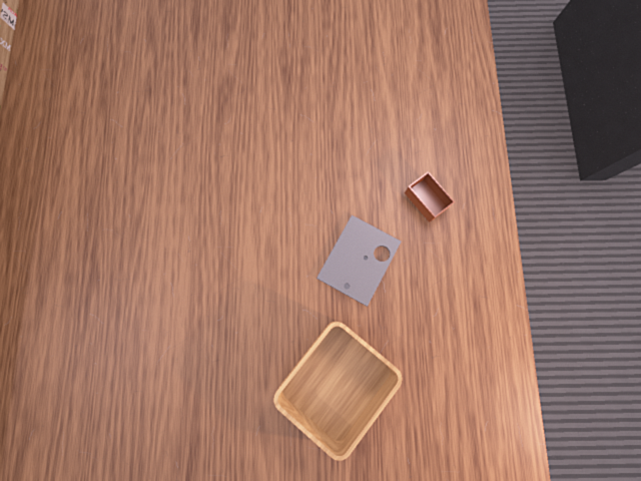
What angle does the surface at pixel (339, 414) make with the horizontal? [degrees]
0°
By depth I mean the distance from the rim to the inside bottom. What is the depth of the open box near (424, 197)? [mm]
36 millimetres
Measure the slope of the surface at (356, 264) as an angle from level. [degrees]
0°
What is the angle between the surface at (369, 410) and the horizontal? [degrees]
88°
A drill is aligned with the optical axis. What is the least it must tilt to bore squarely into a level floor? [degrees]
12°
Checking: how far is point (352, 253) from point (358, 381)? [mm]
230 millimetres
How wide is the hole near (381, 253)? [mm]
31 millimetres
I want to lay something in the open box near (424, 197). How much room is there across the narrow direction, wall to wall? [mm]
45 millimetres
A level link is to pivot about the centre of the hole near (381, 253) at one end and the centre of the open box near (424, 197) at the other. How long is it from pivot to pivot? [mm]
141 millimetres
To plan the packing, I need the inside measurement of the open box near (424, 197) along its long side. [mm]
72 millimetres
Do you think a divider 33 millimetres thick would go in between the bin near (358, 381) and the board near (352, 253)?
Yes
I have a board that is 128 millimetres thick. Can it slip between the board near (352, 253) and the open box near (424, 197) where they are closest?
No
